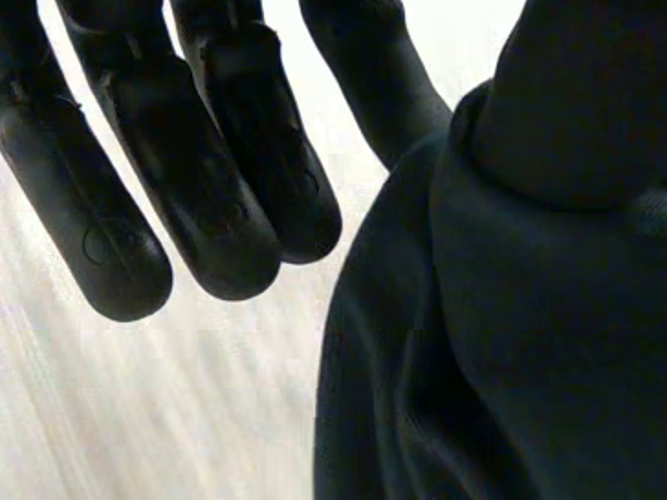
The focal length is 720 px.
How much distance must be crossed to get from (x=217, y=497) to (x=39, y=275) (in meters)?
0.246

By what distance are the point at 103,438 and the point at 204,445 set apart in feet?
0.286

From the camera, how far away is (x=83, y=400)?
0.595m

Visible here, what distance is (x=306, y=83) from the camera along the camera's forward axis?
29.37 inches

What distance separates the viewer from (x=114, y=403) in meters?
0.604

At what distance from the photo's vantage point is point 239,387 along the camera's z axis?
65.6cm

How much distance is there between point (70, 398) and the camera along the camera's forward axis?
0.591m

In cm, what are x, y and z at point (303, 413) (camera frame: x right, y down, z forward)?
(-2.9, 15.5, 67.3)

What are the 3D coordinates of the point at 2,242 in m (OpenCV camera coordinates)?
(-0.281, -0.006, 0.605)

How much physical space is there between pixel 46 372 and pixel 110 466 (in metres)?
0.095

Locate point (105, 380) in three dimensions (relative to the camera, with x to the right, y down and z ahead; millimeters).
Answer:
(-197, 112, 608)

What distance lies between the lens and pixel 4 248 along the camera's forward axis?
1.982 ft

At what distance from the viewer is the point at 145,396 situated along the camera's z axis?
618mm

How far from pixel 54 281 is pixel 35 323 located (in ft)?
0.131

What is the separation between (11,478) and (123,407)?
10.4 centimetres

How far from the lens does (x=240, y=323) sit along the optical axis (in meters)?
0.679

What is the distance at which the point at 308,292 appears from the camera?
28.23 inches
